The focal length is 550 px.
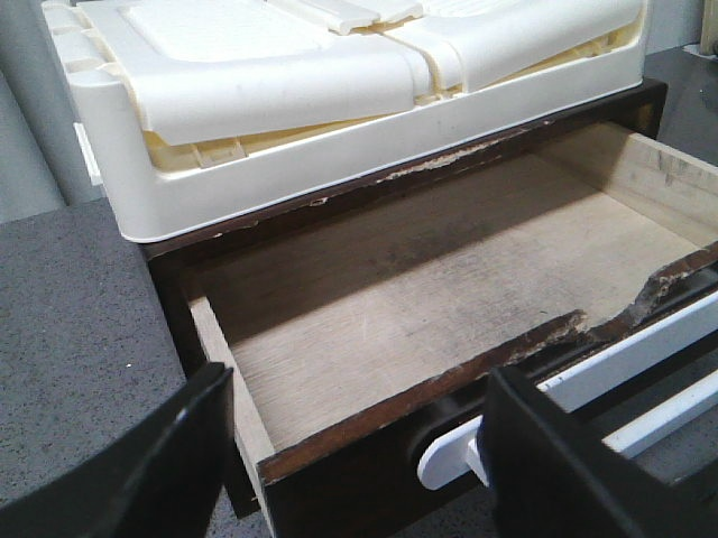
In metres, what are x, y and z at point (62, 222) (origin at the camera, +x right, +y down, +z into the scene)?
(-0.356, -0.029, 0.668)

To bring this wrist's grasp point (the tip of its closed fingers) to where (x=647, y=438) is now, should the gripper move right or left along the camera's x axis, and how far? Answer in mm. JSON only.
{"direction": "right", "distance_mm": 108}

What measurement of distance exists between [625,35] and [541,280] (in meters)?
0.157

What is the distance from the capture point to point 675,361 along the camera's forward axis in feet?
0.847

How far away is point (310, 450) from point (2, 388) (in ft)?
1.308

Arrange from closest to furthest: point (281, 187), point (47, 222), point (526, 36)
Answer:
point (281, 187)
point (526, 36)
point (47, 222)

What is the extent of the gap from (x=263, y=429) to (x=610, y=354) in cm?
14.1

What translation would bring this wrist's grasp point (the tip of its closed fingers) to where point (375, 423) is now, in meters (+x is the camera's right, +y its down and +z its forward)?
(0.006, 0.025, 0.067)

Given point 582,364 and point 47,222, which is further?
point 47,222

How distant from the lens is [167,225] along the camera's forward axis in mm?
244

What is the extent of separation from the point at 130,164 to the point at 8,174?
53.2 cm

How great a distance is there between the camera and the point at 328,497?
187 millimetres

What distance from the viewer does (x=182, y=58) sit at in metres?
0.272

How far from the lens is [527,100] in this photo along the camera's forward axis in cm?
31.8

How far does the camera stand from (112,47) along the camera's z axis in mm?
262

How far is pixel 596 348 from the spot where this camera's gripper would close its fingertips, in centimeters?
14.7

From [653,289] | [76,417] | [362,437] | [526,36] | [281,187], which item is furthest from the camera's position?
[76,417]

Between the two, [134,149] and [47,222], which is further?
[47,222]

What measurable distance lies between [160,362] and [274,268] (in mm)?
178

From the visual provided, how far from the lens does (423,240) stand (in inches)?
14.92

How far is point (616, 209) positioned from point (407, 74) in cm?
20.5

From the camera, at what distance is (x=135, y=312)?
525 mm

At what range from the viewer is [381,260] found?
36.4 cm

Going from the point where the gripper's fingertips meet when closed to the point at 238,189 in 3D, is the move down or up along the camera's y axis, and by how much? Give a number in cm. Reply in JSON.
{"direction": "up", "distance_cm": 5.9}

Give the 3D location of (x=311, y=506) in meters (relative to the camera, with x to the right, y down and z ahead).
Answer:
(-0.016, 0.086, 0.185)

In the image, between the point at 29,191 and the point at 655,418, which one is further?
the point at 29,191

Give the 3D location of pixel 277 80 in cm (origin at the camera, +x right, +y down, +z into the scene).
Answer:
(-3.6, -7.4, 24.6)
